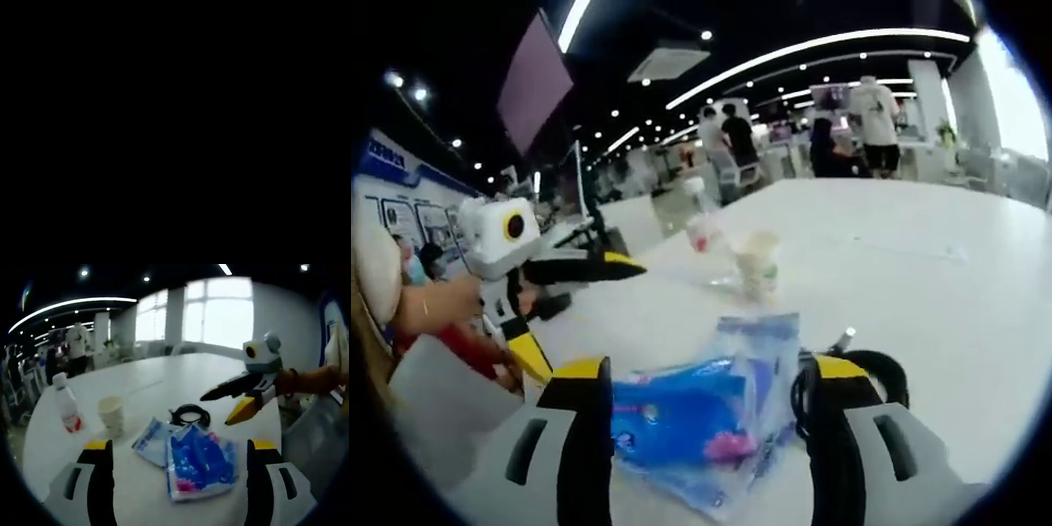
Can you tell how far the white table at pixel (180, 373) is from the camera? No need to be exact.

roughly 732 mm

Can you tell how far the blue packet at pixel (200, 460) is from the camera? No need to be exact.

roughly 164 mm

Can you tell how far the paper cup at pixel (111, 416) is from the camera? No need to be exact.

roughly 212 mm

